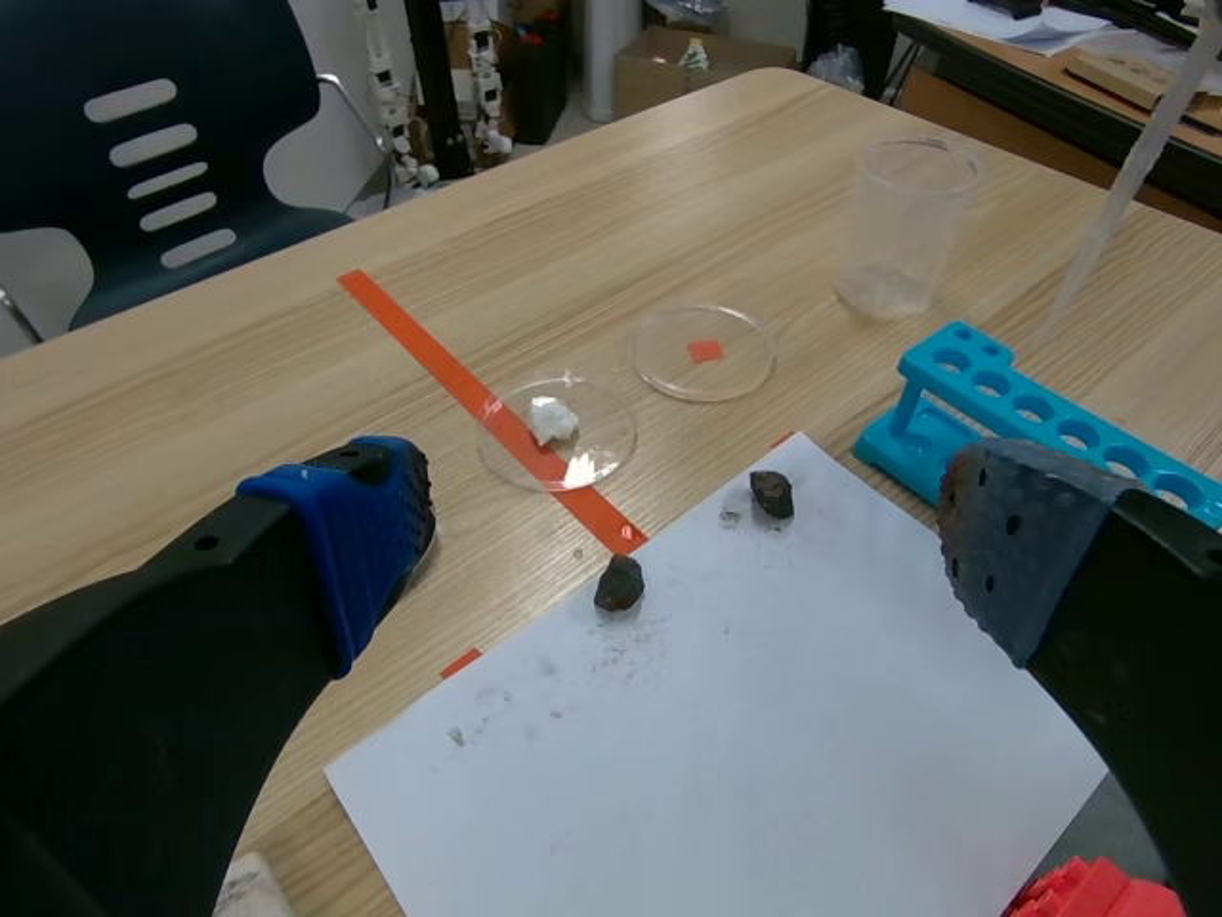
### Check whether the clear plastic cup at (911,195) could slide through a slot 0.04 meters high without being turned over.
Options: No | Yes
No

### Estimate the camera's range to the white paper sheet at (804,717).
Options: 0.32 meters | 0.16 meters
0.32 meters

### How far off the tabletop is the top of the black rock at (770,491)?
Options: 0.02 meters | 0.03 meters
0.02 meters

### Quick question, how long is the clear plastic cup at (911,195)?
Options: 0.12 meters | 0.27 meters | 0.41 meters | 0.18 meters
0.12 meters

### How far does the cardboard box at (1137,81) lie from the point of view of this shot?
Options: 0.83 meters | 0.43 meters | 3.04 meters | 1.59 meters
0.83 meters

